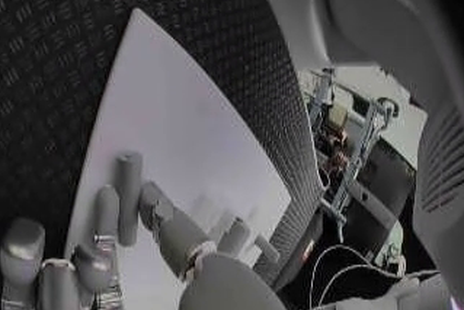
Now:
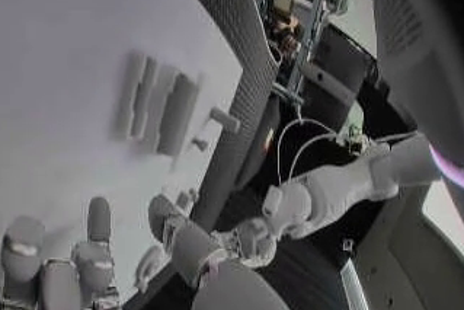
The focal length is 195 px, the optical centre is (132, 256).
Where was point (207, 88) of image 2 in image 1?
[255, 220]
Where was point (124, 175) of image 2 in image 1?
[173, 284]
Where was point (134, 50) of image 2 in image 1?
[205, 194]
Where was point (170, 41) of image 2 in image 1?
[234, 186]
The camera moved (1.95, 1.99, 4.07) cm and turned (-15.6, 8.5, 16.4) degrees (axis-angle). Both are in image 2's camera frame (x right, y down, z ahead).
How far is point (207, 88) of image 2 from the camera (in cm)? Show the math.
Match in image 1: (255, 220)
Lens distortion: too large to triangulate
Estimated depth ≈ 20.6 cm
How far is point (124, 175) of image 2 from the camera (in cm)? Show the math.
Match in image 1: (173, 284)
Lens distortion: too large to triangulate
Estimated depth ≈ 18.7 cm
